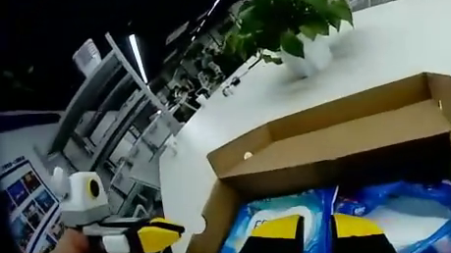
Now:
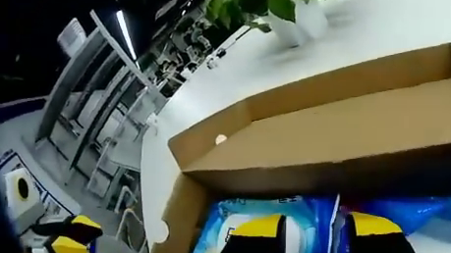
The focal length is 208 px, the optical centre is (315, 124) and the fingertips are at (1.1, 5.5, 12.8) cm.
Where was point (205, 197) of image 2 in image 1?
[237, 198]
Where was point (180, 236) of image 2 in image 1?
[214, 230]
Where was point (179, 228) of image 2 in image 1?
[214, 224]
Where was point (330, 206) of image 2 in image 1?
[331, 195]
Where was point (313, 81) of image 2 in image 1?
[320, 109]
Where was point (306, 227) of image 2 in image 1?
[316, 212]
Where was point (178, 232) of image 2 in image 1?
[213, 227]
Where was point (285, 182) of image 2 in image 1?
[301, 180]
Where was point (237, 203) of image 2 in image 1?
[263, 202]
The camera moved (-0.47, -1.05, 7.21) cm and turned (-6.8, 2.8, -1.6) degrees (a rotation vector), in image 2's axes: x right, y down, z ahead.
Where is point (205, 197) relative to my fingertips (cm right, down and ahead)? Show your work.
Match in image 1: (237, 198)
Lens distortion: too large to triangulate
Estimated depth ~ 20.6 cm
Right of the camera ~ -12.7 cm
Down from the camera ~ 8.5 cm
Offset = (right, down, depth) - fingertips = (-12.7, 8.5, 20.6) - (1.1, 5.5, 12.8) = (-13.8, 3.0, 7.8) cm
If I closed now, would that point be between the fingertips? no
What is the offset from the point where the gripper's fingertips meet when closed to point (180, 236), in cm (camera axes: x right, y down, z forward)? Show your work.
Match in image 1: (214, 230)
Lens distortion: too large to triangulate
Estimated depth ~ 16.3 cm
Right of the camera ~ -14.5 cm
Down from the camera ~ 12.0 cm
Offset = (right, down, depth) - fingertips = (-14.5, 12.0, 16.3) - (1.1, 5.5, 12.8) = (-15.6, 6.5, 3.5) cm
If I closed now, would that point be between the fingertips? no
